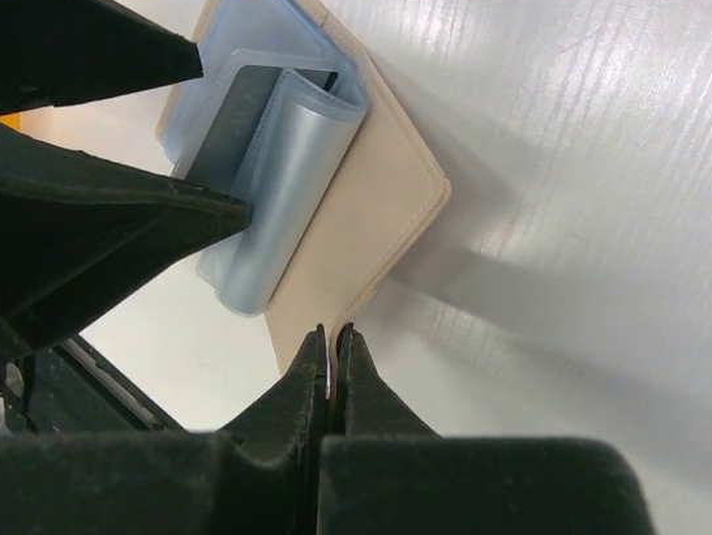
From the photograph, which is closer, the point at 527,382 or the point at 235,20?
the point at 527,382

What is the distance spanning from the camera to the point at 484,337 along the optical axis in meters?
0.176

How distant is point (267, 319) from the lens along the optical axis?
0.211 m

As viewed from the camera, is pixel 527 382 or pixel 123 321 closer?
pixel 527 382

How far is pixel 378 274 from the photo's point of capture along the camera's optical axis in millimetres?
157

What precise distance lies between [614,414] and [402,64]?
0.133 metres

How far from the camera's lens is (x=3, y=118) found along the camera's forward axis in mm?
326

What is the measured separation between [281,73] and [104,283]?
3.45 inches

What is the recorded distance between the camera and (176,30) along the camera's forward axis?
24.4cm

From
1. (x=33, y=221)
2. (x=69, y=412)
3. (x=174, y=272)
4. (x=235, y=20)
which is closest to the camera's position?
(x=33, y=221)

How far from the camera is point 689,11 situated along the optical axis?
12.9cm

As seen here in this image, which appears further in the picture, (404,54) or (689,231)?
(404,54)

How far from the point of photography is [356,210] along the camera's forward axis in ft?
0.559

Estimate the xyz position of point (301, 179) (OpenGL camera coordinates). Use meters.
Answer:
(-0.018, 0.029, -0.172)

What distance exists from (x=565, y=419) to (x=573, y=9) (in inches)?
4.88

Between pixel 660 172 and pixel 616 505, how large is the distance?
13.2cm

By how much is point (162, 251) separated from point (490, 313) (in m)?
0.111

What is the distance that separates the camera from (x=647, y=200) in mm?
141

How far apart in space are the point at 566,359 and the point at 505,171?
0.206 ft

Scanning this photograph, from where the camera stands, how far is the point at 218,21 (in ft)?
0.709

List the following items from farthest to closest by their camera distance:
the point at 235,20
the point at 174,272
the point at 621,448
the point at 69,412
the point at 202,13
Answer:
the point at 69,412
the point at 174,272
the point at 202,13
the point at 235,20
the point at 621,448

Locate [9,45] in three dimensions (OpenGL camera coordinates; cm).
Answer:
(-11.5, 7.4, -17.0)

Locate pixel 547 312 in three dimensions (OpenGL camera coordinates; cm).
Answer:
(6.1, -1.4, -16.2)
